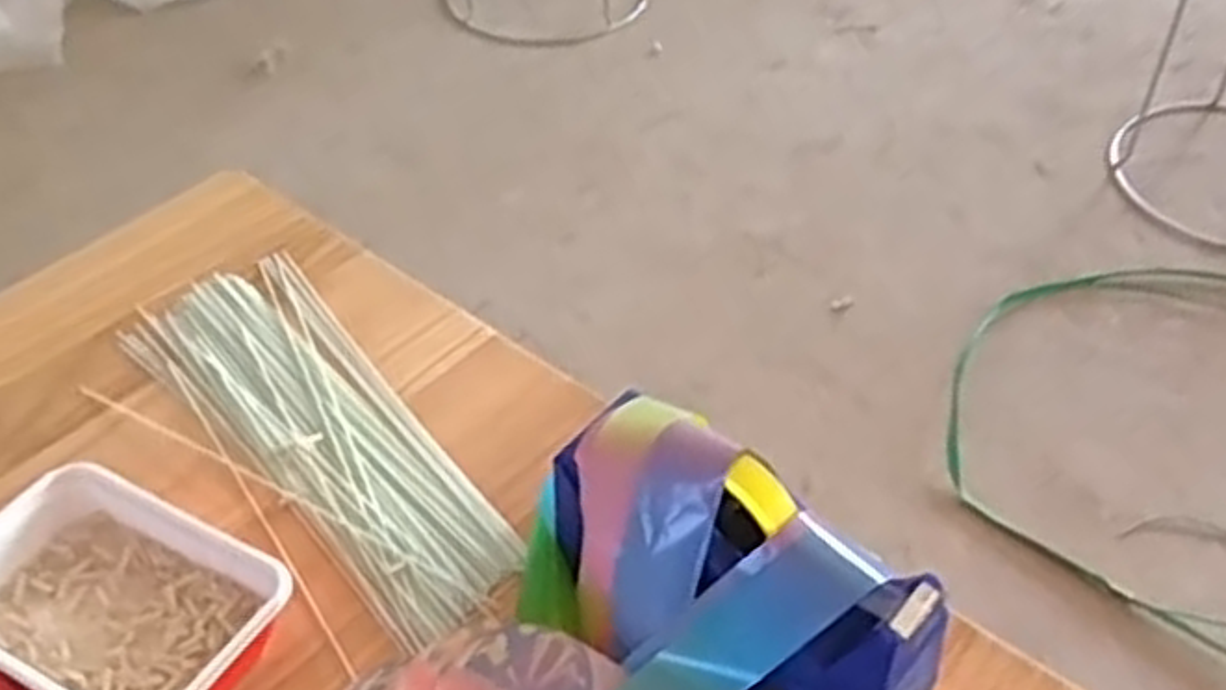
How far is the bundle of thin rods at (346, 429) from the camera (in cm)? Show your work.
Endpoints: (187, 288), (491, 612)
Actual span ≈ 26.9 cm
Span in pixels = √((491 − 187)² + (612 − 288)²) = 444 px
Focal length ≈ 1230 px
Depth = focal length × actual span ÷ span in pixels = 1230 × 26.9 ÷ 444 = 74.5 cm
